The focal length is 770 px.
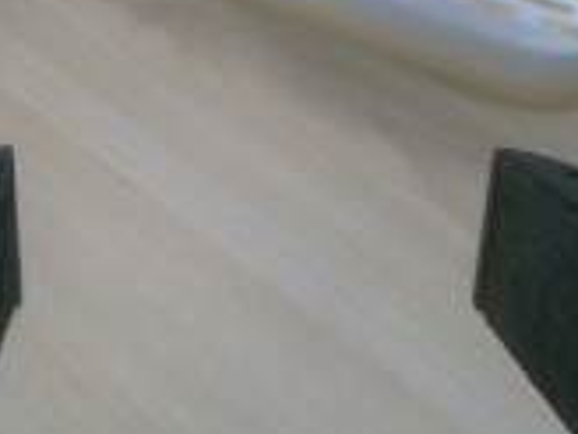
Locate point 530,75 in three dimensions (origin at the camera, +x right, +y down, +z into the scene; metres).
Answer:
(0.073, -0.044, 0.244)

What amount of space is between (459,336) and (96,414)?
3.88 inches

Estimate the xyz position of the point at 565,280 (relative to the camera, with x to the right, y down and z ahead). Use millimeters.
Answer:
(30, 7, 90)

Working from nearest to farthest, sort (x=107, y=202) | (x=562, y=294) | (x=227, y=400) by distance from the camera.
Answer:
(x=562, y=294)
(x=227, y=400)
(x=107, y=202)

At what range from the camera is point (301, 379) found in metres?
0.209

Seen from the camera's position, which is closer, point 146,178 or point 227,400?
point 227,400

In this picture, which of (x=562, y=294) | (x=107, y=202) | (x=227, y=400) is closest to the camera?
(x=562, y=294)

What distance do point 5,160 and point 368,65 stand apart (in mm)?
195

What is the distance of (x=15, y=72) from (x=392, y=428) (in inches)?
7.28

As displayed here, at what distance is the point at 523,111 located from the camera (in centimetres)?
25.4

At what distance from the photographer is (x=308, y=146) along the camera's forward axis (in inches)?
9.90

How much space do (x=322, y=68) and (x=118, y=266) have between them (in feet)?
0.331

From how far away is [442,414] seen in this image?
0.203m

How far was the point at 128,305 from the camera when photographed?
0.730ft

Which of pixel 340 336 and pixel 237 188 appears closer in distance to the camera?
pixel 340 336

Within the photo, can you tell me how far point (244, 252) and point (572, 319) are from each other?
0.149m

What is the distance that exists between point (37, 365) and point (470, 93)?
0.161 m

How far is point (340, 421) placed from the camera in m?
0.202

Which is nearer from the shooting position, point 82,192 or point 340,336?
point 340,336

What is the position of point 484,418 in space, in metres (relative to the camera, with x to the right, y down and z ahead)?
(0.047, 0.049, 0.202)

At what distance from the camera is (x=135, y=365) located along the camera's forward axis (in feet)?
0.698

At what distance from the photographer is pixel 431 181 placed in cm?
24.2

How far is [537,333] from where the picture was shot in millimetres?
97
